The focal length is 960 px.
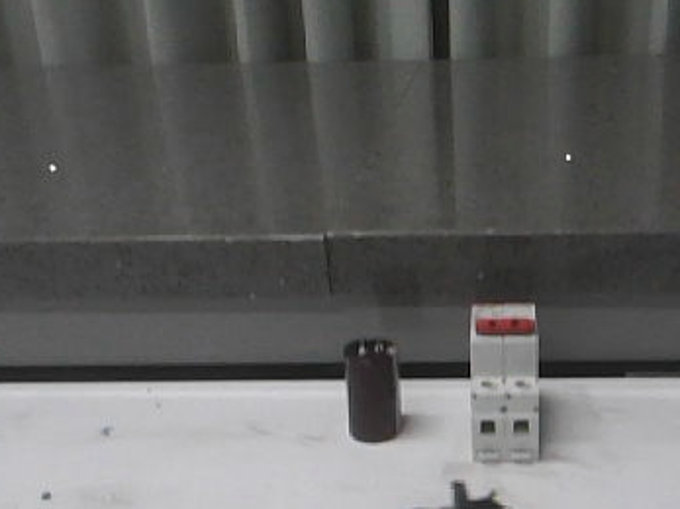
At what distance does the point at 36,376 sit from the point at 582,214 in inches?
14.45

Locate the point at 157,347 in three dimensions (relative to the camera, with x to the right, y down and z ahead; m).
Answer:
(-0.115, 0.060, 0.628)

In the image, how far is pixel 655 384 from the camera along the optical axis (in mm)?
566

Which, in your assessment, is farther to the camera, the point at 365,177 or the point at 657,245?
the point at 365,177

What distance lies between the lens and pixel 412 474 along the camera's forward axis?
1.647ft

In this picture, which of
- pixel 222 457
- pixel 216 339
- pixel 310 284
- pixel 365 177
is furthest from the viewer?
pixel 365 177

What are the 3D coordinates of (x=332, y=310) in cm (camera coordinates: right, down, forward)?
(-0.5, 3.5, 59.9)

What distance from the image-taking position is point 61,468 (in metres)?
0.539

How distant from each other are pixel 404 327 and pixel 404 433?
80 mm

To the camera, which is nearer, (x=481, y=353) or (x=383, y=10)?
(x=481, y=353)

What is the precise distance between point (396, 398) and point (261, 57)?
746 millimetres

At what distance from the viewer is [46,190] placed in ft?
2.300

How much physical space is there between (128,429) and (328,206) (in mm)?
184

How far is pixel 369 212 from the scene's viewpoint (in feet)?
1.994

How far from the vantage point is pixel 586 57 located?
1.096m

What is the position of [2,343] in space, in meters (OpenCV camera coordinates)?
(-0.214, 0.058, 0.643)

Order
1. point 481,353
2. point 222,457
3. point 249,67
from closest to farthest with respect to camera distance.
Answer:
point 481,353, point 222,457, point 249,67

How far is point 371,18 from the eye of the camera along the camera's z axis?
1.187 meters

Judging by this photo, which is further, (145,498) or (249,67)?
(249,67)

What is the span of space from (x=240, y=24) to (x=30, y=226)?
0.613 m

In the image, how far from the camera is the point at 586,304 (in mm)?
574

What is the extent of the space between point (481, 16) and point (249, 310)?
66.2cm

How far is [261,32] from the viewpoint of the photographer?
118.9cm
